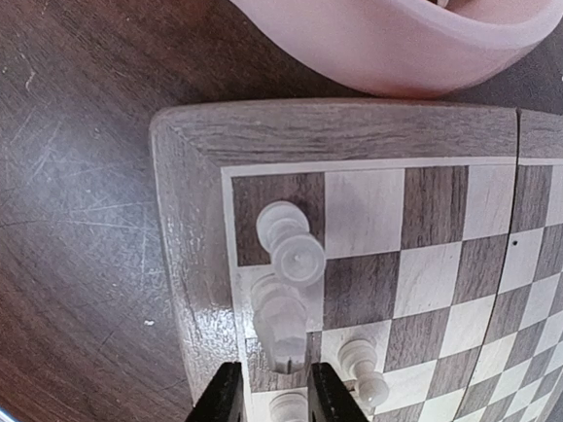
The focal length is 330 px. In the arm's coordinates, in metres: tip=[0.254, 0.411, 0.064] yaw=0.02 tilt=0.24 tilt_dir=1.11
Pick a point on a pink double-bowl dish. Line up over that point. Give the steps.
Pink double-bowl dish: at (355, 25)
Spot straight below the gripper: (267, 334)
Error right in the picture ≈ 0.027 m
Error up in the picture ≈ 0.104 m
Picture right, in the arm's axes = (cos(yaw), sin(yaw)) = (cos(0.02), sin(0.02)) = (1.000, 0.020)
Picture up, in the arm's axes = (-sin(yaw), cos(yaw)) = (-0.020, 1.000)
Move = error right × picture right + error up × picture up = 0.027 × (1.000, 0.020) + 0.104 × (-0.020, 1.000) = (0.025, 0.105) m
New position = tip + move = (0.254, 0.411) + (0.025, 0.105) = (0.279, 0.516) m
Distance to move = √(0.025² + 0.105²) = 0.108 m
Lined up before the move (within 0.02 m)? 0.108 ≥ 0.02, so no
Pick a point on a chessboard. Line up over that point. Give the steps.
Chessboard: at (445, 229)
Spot straight below the gripper: (267, 334)
Error right in the picture ≈ 0.071 m
Error up in the picture ≈ 0.037 m
Picture right, in the arm's axes = (cos(yaw), sin(yaw)) = (cos(0.02), sin(0.02)) = (1.000, 0.020)
Picture up, in the arm's axes = (-sin(yaw), cos(yaw)) = (-0.020, 1.000)
Move = error right × picture right + error up × picture up = 0.071 × (1.000, 0.020) + 0.037 × (-0.020, 1.000) = (0.070, 0.038) m
New position = tip + move = (0.254, 0.411) + (0.070, 0.038) = (0.324, 0.449) m
Distance to move = √(0.070² + 0.038²) = 0.080 m
Lined up before the move (within 0.02 m)? 0.080 ≥ 0.02, so no
